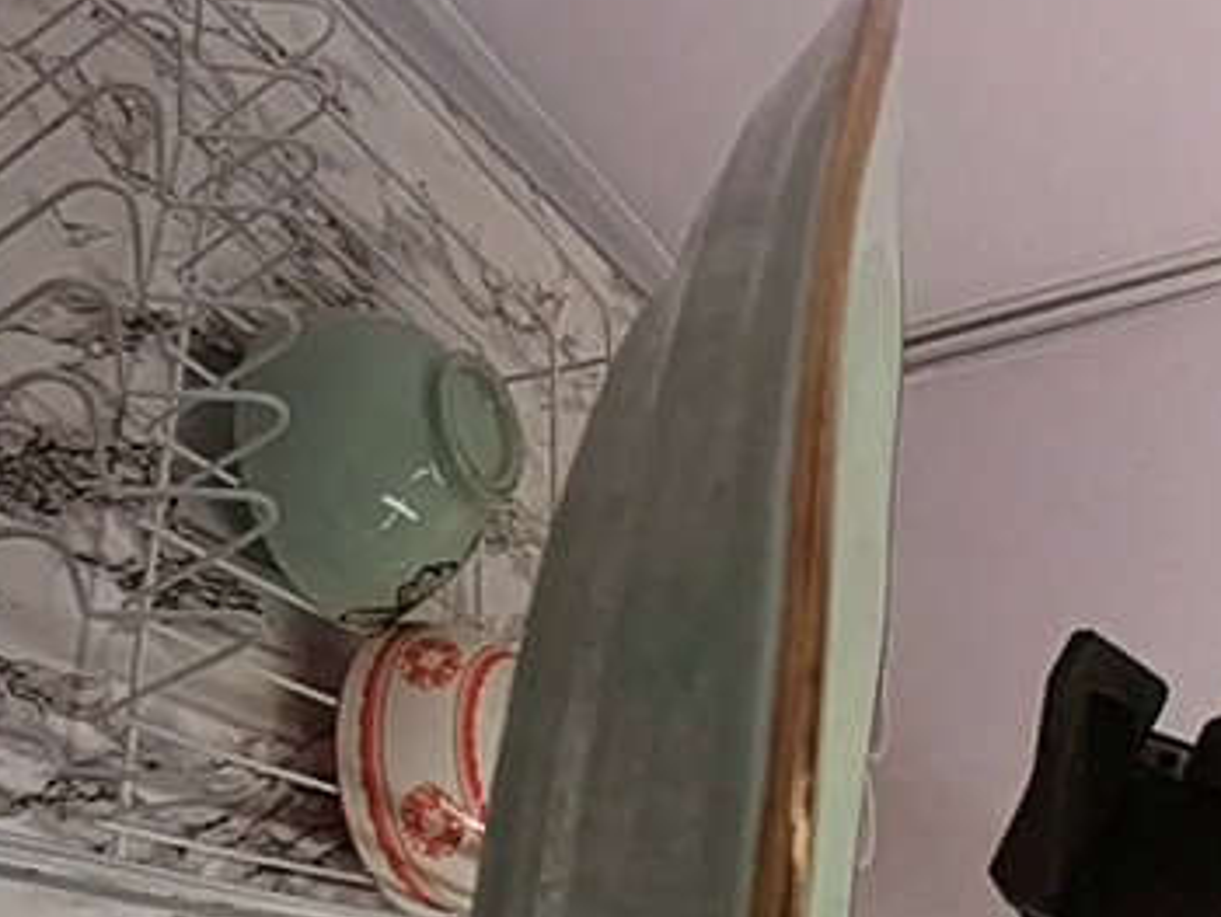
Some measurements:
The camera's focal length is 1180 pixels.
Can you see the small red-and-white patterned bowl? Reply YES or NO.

YES

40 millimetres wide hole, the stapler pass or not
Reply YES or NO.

I can't see the stapler here.

